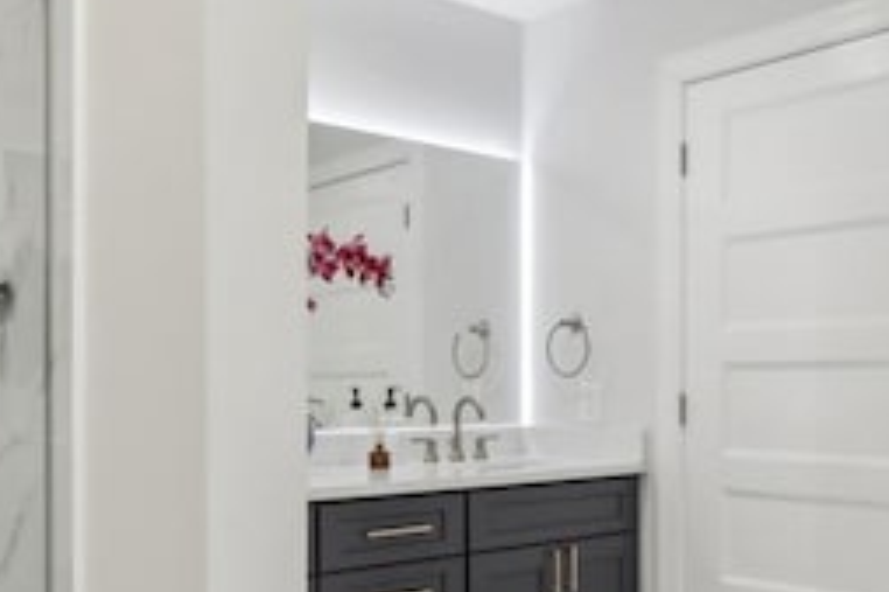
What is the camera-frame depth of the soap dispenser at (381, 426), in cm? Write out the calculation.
Opposite edges: (387, 387), (377, 475)
Real size across the line of sight: about 25.7 cm
Size in pixels = sqrt((387 - 377)^2 + (475 - 387)^2) = 89 px
Focal length: about 1070 px
Distance from the camera = focal length * real size / size in pixels = 1070 * 25.7 / 89 = 309.0 cm
